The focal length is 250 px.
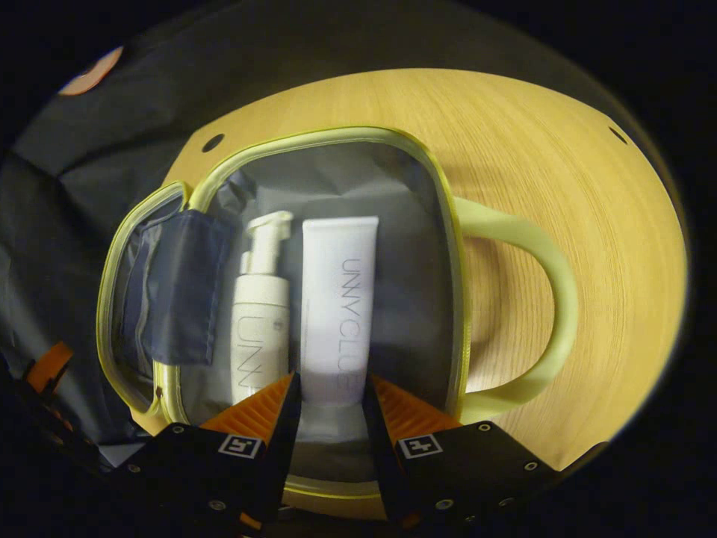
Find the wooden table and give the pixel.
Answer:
(556, 149)

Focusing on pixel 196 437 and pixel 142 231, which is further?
pixel 142 231

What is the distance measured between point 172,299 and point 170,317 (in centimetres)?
1.6

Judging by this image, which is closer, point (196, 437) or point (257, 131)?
point (196, 437)

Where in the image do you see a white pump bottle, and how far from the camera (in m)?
[258, 322], 0.149 m

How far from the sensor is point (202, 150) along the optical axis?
31.6 centimetres

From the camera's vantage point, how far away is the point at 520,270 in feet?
0.525

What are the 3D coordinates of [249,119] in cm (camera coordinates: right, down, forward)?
(-17.3, -29.2, 30.0)

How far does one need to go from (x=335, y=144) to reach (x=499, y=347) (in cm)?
21.7

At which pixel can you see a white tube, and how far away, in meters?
[337, 299], 0.129 meters

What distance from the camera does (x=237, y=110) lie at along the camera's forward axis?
13.07 inches

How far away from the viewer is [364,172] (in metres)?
0.191

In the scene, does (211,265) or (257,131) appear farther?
(257,131)

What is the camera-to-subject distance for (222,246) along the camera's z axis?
198 millimetres

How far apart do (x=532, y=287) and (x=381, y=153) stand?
6.65 inches

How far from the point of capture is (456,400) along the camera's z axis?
0.320 feet

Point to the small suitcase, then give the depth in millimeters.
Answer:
(326, 136), 165 millimeters

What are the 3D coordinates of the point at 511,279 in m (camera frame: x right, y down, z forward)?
(0.120, 0.008, 0.160)

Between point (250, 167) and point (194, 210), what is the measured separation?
0.070m

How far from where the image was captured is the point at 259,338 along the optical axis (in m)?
0.143

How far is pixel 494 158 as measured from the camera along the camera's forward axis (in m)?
0.189
